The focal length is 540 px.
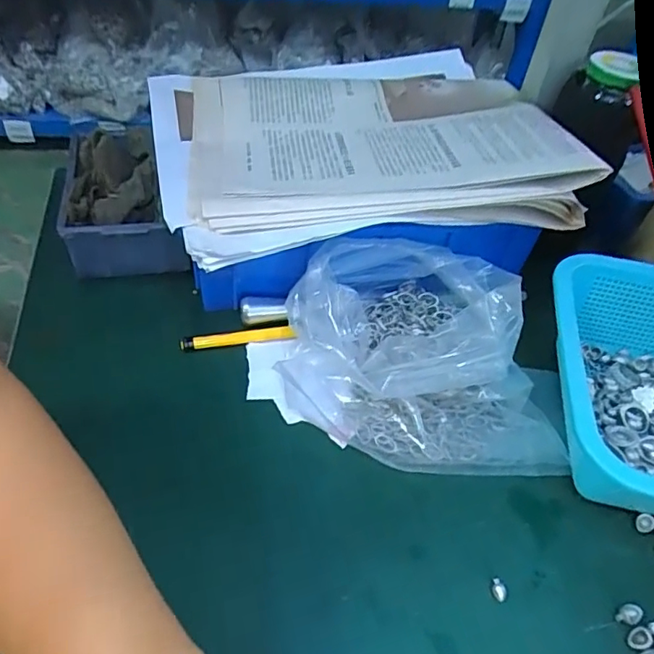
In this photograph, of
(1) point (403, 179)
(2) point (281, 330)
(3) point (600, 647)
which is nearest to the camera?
(3) point (600, 647)

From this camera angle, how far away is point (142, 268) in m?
0.442

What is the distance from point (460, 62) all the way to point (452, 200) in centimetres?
20.7

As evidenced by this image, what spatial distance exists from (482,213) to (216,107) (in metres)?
0.219

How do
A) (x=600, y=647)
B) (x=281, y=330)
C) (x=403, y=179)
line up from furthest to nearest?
(x=281, y=330), (x=403, y=179), (x=600, y=647)

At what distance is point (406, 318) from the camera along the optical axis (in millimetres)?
390

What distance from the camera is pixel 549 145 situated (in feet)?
1.223

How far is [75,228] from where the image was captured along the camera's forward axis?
1.301 feet

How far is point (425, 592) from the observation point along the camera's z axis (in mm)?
301

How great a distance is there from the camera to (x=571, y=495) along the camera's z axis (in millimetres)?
346

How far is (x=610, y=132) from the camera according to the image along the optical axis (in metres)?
0.427

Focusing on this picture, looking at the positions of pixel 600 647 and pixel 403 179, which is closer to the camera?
pixel 600 647

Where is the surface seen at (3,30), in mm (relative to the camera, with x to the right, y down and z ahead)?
(-1384, -1269, 2311)

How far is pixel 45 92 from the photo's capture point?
2135mm

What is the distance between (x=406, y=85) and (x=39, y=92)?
85.69 inches

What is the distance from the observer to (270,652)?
0.886 feet

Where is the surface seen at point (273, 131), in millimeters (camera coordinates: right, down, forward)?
(-41, -147, 407)

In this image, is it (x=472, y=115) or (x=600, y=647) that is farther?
(x=472, y=115)

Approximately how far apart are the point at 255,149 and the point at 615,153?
28.8 cm

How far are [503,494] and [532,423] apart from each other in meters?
0.054

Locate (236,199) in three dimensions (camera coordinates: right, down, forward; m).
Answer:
(-0.057, -0.081, 0.342)

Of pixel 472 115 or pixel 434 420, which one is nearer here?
pixel 434 420

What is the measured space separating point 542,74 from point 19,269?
1.581m
